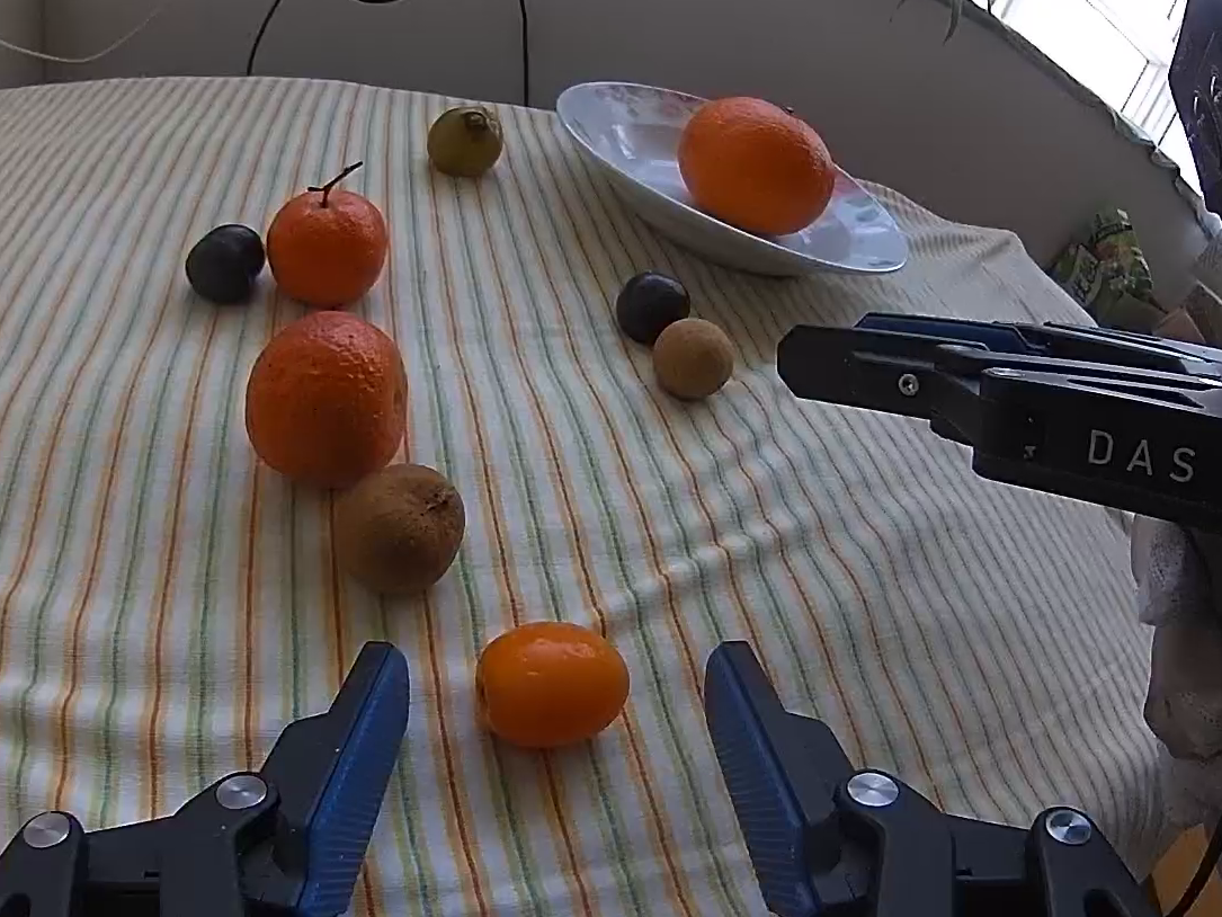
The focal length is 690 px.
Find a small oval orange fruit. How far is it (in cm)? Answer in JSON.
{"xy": [552, 683], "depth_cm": 11.6}
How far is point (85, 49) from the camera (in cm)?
37.9
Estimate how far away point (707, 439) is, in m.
0.199
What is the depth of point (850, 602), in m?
0.168
